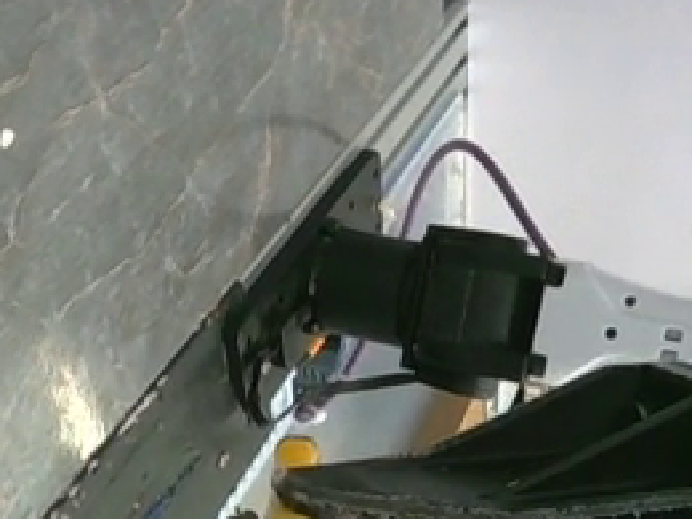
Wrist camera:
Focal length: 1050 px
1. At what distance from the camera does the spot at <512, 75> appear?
85.4 cm
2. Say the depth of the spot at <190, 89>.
46.8 cm
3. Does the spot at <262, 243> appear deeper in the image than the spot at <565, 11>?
No
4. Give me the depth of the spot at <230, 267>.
53.5 cm
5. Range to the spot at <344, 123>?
64.8 cm
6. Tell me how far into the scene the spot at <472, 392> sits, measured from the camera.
55.8 cm
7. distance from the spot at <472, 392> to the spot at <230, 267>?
14.5 cm
